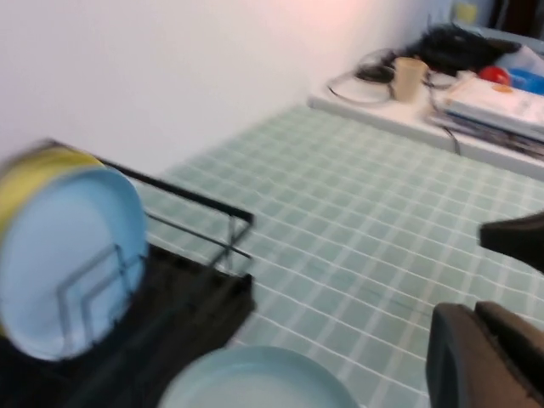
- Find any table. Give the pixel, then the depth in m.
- (357, 247), 0.761 meters
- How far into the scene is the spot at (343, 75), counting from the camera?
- 1.513 meters.
